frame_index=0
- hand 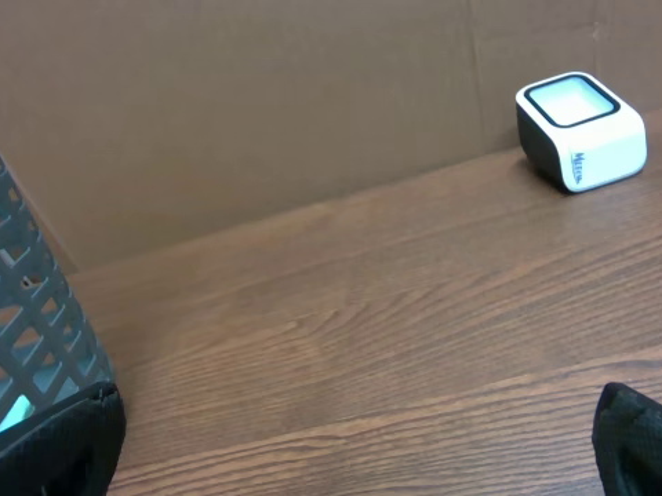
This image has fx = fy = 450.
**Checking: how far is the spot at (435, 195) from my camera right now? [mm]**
544mm

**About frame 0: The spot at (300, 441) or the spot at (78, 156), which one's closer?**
the spot at (300, 441)

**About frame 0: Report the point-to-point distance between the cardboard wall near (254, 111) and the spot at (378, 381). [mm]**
408mm

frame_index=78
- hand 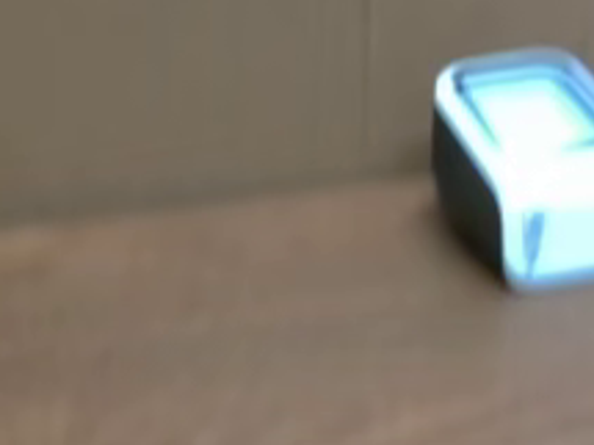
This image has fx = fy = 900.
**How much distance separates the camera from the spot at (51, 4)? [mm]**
577mm

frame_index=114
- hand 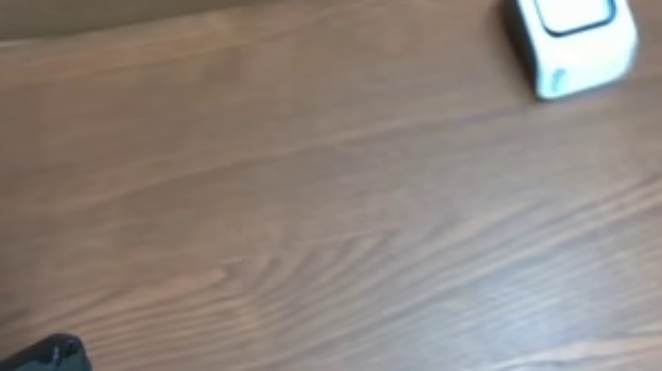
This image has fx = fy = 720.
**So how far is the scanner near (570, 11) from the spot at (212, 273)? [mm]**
362mm

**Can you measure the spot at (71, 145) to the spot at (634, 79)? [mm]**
500mm

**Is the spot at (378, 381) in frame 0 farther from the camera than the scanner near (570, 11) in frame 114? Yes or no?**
no

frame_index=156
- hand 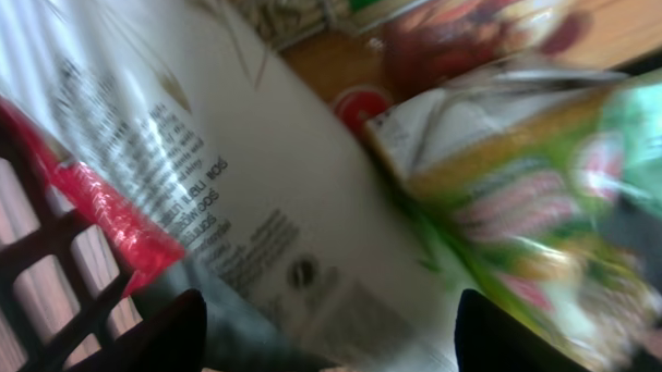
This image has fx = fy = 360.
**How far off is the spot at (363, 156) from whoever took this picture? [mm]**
114mm

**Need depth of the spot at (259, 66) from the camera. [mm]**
94mm

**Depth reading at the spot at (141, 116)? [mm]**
89mm

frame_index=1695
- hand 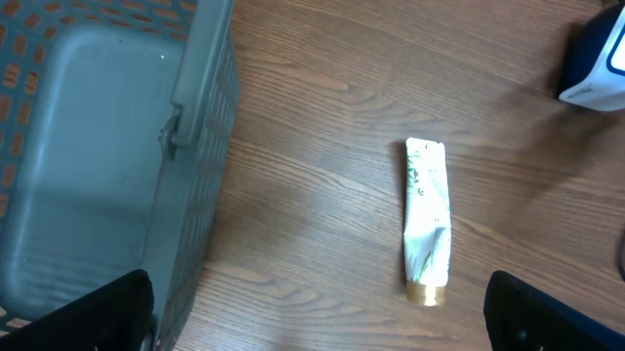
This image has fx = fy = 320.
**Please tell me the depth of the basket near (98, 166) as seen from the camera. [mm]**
400mm

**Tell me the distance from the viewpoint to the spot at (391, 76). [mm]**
444mm

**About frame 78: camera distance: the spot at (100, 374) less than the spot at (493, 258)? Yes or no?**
yes

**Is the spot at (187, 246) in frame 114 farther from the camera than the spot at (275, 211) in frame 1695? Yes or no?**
yes

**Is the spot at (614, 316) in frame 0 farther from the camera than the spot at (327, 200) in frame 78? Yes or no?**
no

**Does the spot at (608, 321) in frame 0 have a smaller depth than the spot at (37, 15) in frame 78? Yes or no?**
yes

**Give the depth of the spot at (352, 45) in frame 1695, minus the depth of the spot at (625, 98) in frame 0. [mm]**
-123mm

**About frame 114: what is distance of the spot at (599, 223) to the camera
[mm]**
567mm

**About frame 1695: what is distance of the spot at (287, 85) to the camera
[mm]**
433mm

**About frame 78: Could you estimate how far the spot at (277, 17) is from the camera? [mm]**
610mm

